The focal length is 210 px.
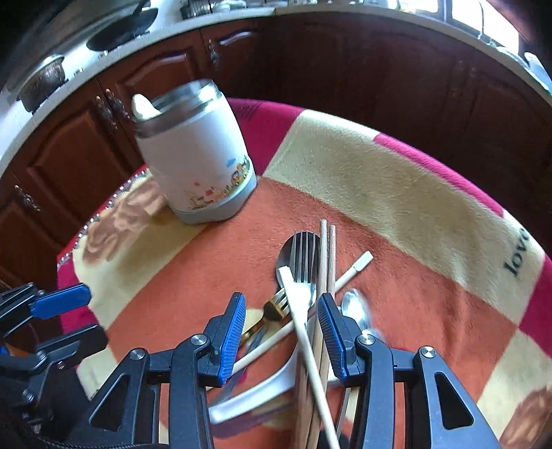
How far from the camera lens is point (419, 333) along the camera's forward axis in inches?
5.32

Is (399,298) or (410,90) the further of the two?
(410,90)

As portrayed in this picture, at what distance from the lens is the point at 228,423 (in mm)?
118

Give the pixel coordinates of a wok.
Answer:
(120, 31)

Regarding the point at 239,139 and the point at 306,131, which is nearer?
the point at 239,139

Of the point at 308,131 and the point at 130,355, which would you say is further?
the point at 308,131

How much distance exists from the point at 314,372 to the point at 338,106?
1016mm

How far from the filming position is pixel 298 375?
0.123 m

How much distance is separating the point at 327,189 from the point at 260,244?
0.085 m

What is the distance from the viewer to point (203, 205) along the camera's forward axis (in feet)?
0.632

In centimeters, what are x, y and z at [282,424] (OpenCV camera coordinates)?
(0.3, 13.1, 11.6)

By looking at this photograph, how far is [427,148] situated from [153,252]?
3.083 feet

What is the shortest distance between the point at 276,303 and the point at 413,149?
19.5cm

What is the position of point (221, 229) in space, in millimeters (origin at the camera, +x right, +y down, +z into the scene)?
(-57, -16, 212)

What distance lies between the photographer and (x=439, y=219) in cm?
15.2

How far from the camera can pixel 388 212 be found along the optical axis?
175 millimetres

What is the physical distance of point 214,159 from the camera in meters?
0.163

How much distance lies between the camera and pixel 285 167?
8.86 inches
